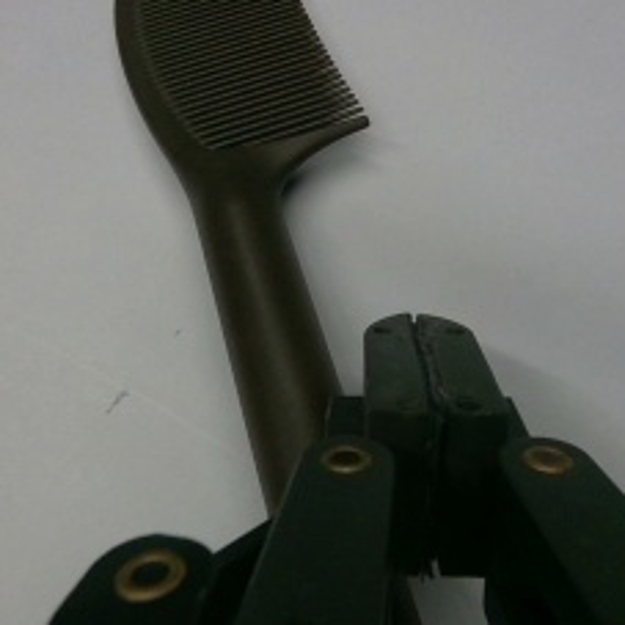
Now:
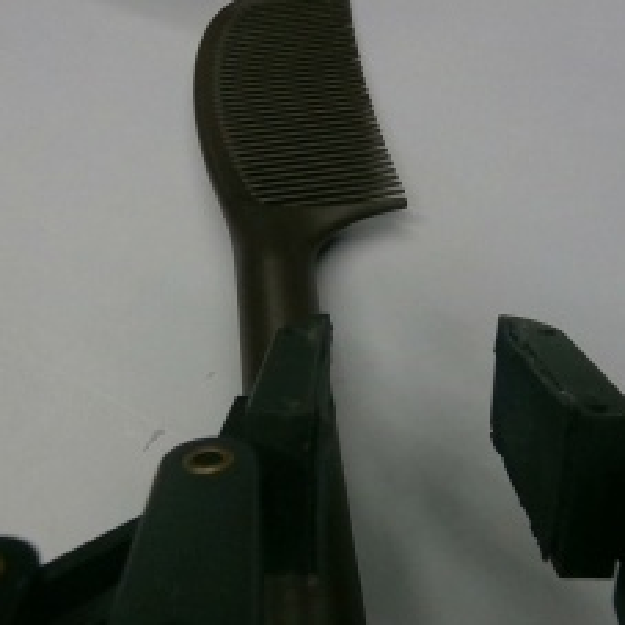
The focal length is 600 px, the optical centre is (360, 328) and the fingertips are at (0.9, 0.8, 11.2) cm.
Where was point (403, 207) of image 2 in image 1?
[365, 127]
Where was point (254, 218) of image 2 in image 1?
[208, 165]
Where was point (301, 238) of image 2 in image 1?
[262, 178]
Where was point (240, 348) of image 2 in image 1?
[216, 305]
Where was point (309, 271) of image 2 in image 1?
[277, 214]
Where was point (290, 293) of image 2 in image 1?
[261, 240]
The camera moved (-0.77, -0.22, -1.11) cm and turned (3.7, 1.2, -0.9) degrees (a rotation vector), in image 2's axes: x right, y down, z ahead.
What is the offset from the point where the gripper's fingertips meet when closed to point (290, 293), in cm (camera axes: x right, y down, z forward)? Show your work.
Same point in image 1: (261, 240)
Lens distortion: small
With the camera's turn undone = (261, 240) rotated by (-3.7, -1.2, 0.9) degrees = (250, 277)
Parallax in x = 250 - 290 = -40 px
Pixels from centre = 250 - 360 = -110 px
Depth = (focal length × move right - pixels from centre × move ahead) / parallax = (600 × (-0.77) - (-110) × (-1.11)) / (-40) = (-462 - 122.1) / (-40) = -584.1 / (-40) = 14.6 cm
Right of the camera = (x - centre x) × depth / focal length = (290 - 360) × 14.6 / 600 = -1.7 cm
Down from the camera = (y - centre y) × depth / focal length = (293 - 328) × 14.6 / 600 = -0.9 cm
From the fingertips = (right, down, depth) - fingertips = (-1.7, -0.9, 14.6) - (0.9, 0.8, 11.2) = (-2.6, -1.7, 3.4) cm
Is that point where the fingertips would close? no
